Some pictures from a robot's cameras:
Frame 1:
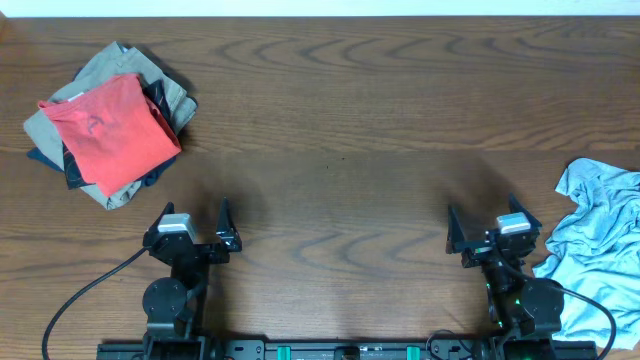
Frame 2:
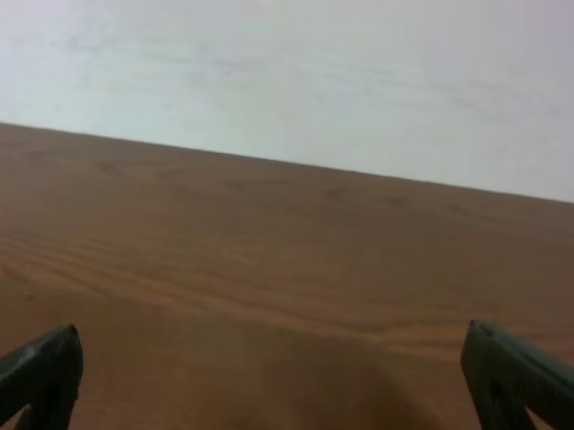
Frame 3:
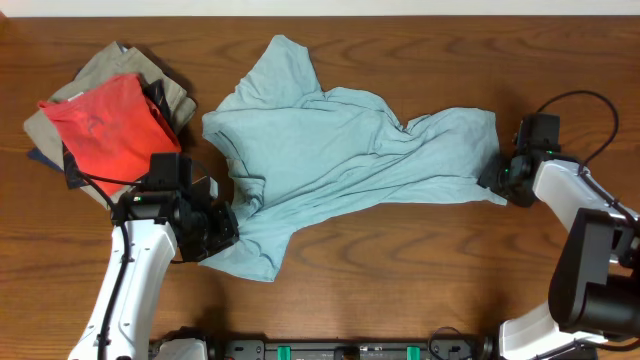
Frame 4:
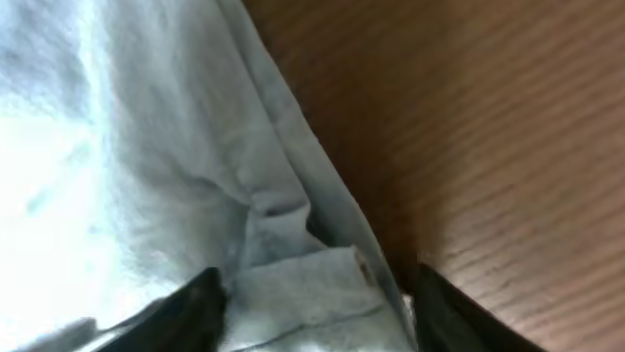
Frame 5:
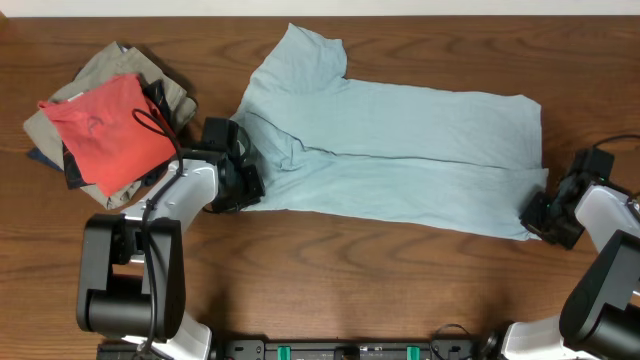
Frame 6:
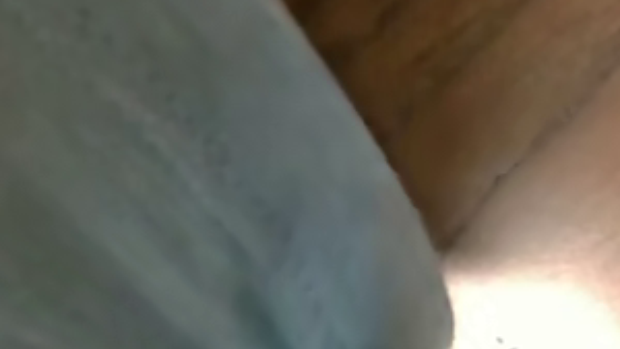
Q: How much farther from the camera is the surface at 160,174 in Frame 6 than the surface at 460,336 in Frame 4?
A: 0.022 metres
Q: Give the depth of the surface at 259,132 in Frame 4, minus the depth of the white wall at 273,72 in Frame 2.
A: -0.448 metres
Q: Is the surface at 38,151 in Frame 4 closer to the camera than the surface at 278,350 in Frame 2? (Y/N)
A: Y
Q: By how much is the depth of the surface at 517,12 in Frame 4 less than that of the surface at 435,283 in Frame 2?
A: 0.316 metres
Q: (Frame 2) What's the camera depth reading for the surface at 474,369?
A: roughly 0.094 metres
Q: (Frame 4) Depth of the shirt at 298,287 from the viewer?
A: roughly 0.087 metres
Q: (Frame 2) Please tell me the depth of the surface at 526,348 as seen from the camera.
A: roughly 0.079 metres
